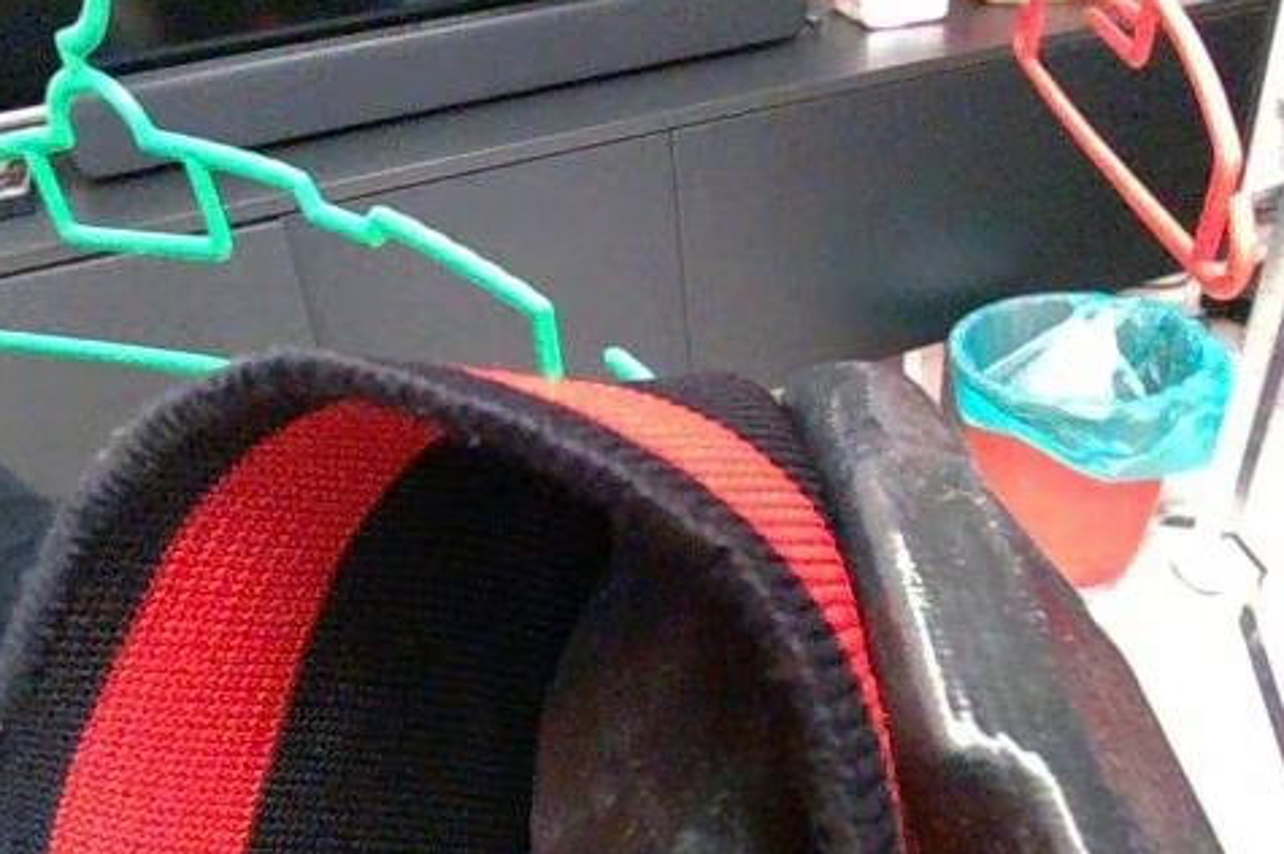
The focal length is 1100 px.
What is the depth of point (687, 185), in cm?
104.3
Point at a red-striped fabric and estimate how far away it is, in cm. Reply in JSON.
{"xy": [168, 768], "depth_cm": 7.7}
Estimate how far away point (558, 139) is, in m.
0.978
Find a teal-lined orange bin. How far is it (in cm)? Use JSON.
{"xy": [1088, 398], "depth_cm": 113.1}
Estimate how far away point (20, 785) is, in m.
0.072
